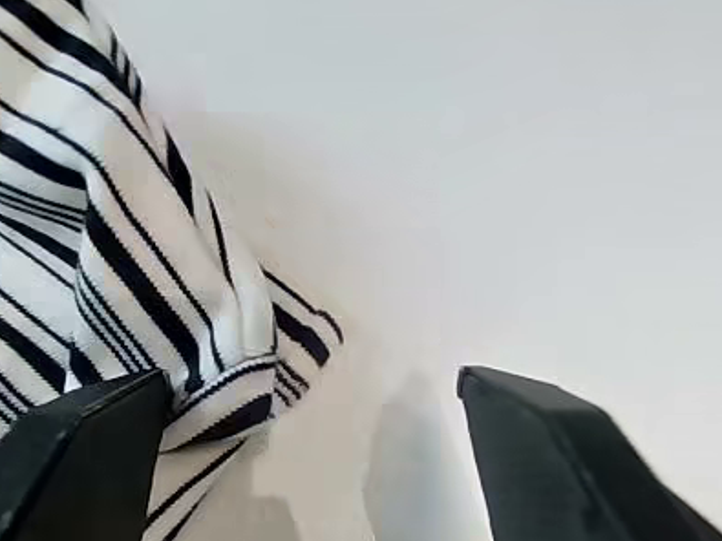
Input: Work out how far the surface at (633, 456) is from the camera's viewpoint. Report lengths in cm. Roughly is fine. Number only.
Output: 6
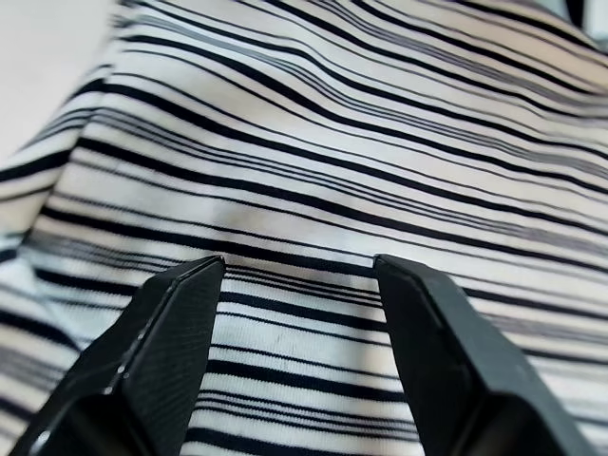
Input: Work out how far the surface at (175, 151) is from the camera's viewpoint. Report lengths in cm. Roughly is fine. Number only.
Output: 11
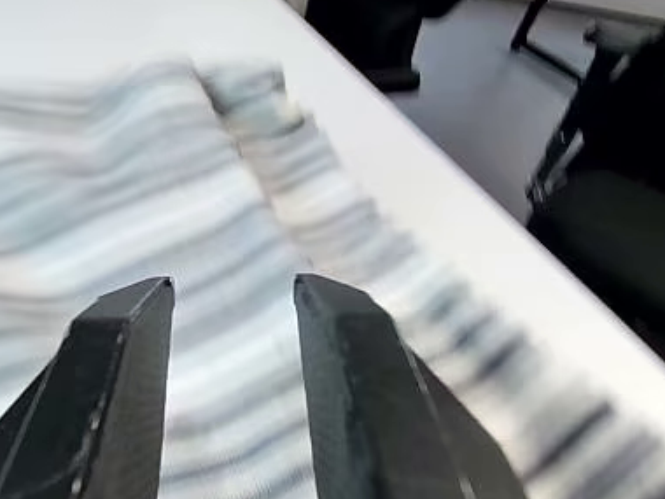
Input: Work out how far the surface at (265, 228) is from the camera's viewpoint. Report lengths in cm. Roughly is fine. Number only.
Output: 18
